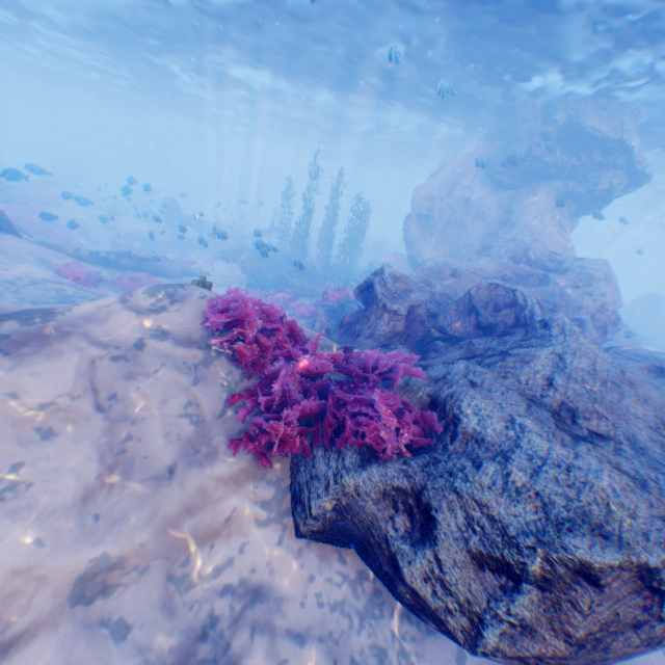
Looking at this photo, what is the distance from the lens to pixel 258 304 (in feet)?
16.2

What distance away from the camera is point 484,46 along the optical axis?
45.9 ft

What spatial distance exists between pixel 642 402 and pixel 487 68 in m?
17.2

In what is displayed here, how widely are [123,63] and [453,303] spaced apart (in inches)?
1332

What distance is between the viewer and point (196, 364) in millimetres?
4844

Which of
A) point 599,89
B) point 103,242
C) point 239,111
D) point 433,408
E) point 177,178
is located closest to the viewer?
point 433,408

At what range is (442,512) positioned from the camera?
3.58m

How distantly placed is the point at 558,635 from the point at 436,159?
41254 millimetres

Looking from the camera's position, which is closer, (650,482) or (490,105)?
(650,482)

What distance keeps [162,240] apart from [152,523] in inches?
1266

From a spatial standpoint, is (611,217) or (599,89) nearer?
(599,89)

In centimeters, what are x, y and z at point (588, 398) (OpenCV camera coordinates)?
(376, 97, 488)

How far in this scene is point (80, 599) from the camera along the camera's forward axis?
3.06 metres

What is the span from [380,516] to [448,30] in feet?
58.2

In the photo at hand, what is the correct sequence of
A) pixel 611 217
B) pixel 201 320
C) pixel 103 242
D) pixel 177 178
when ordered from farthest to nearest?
pixel 177 178, pixel 611 217, pixel 103 242, pixel 201 320

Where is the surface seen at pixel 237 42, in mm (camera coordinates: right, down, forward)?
(-5272, -16104, 18438)

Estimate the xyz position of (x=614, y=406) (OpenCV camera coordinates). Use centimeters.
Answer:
(417, 110, 491)

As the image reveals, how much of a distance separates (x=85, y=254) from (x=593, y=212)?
924 inches

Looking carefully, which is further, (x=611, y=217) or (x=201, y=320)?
(x=611, y=217)

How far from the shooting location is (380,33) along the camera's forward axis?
1468 cm

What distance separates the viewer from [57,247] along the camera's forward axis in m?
14.4

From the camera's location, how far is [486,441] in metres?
3.96

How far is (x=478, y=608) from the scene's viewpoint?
313 cm
